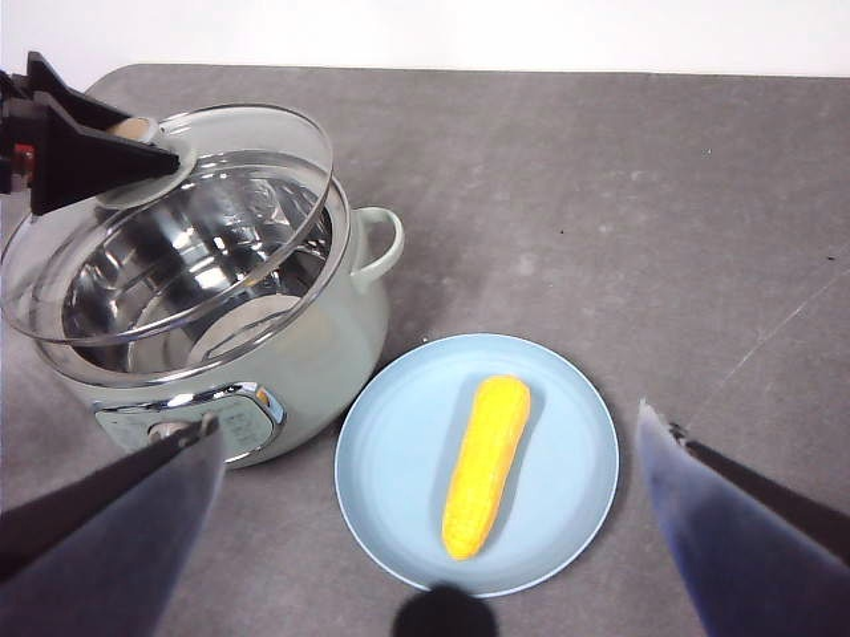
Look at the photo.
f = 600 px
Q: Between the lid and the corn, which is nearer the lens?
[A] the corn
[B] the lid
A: [A] the corn
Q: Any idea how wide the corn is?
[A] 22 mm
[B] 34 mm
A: [B] 34 mm
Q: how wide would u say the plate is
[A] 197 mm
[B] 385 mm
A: [A] 197 mm
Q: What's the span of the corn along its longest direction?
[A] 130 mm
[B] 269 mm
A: [A] 130 mm
